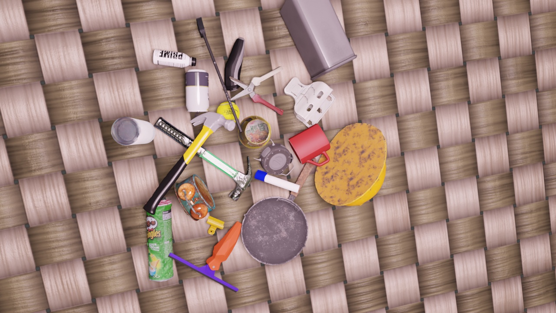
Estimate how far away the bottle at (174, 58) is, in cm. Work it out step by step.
Opposite edges: (152, 56), (196, 62)
Actual span parallel to the image plane ≈ 12.3 cm
Span in pixels = sqrt((196 - 152)^2 + (62 - 56)^2) = 44 px
Focal length ≈ 400 px
Depth = focal length * actual span / span in pixels = 400 * 12.3 / 44 = 111.8 cm
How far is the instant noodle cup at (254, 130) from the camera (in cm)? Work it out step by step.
Opposite edges: (238, 132), (271, 132)
Actual span parallel to the image plane ≈ 9.4 cm
Span in pixels = 271 - 238 = 33 px
Depth = focal length * actual span / span in pixels = 400 * 9.4 / 33 = 113.9 cm
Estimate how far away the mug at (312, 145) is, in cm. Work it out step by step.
Opposite edges: (303, 130), (322, 165)
Actual span parallel to the image plane ≈ 11.6 cm
Span in pixels = sqrt((322 - 303)^2 + (165 - 130)^2) = 40 px
Depth = focal length * actual span / span in pixels = 400 * 11.6 / 40 = 116.0 cm
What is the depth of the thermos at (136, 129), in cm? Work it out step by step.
Opposite edges: (110, 131), (155, 131)
Actual span parallel to the image plane ≈ 11.4 cm
Span in pixels = 155 - 110 = 45 px
Depth = focal length * actual span / span in pixels = 400 * 11.4 / 45 = 101.3 cm
